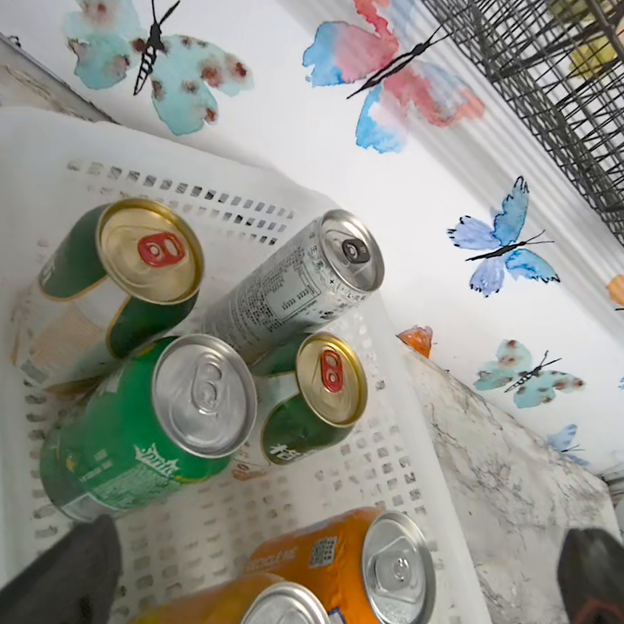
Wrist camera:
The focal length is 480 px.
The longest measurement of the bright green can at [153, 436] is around 12.0 centimeters.
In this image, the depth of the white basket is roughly 24.2 centimeters.
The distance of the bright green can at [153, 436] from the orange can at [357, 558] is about 12.0 centimeters.
